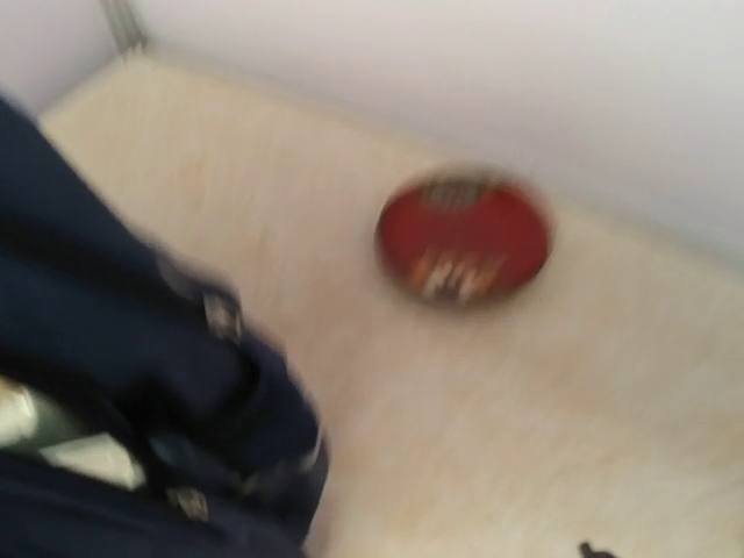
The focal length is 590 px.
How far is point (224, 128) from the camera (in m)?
0.704
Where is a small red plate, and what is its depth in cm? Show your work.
Pixel: (465, 236)
Edge pixels: (377, 245), (550, 232)
Size in the image = √((550 - 377)² + (245 - 232)²) = 173 px
Actual size ≈ 16.1 cm
Depth = focal length × actual size / size in the image = 590 × 16.1 / 173 = 54.9 cm
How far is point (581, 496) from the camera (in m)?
0.404
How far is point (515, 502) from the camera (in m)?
0.407
